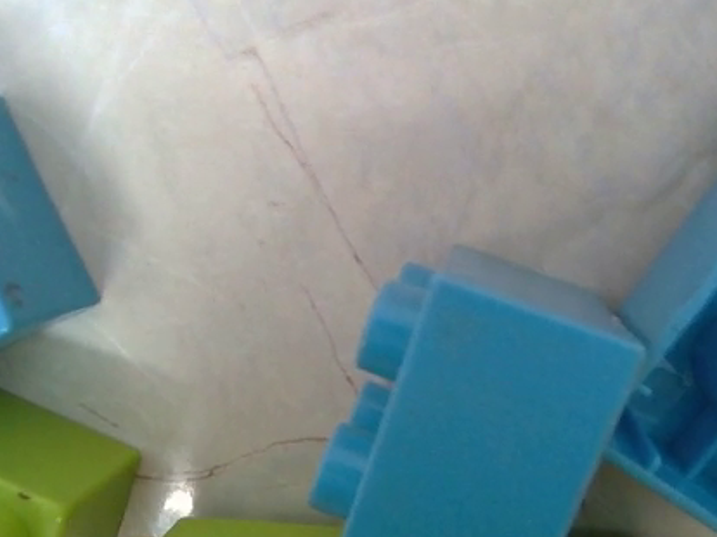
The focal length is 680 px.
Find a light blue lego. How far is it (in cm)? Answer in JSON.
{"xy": [458, 472], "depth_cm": 6.1}
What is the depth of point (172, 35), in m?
0.087
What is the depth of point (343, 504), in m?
0.067
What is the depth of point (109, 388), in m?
0.099
